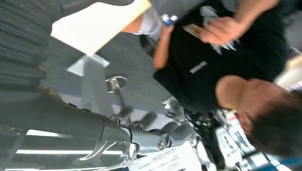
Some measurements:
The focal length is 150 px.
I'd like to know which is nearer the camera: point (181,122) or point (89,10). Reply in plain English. In the comparison between point (181,122) and point (89,10), the closer to the camera is point (89,10).
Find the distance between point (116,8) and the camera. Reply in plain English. Point (116,8) appears at a camera distance of 408 mm.
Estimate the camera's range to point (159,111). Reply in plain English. The camera is separated from point (159,111) by 4165 mm.
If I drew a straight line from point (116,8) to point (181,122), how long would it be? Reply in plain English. The direct distance between point (116,8) and point (181,122) works out to 1499 mm.
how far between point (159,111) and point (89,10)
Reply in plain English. In the real scene, point (159,111) and point (89,10) are separated by 3903 mm, point to point.
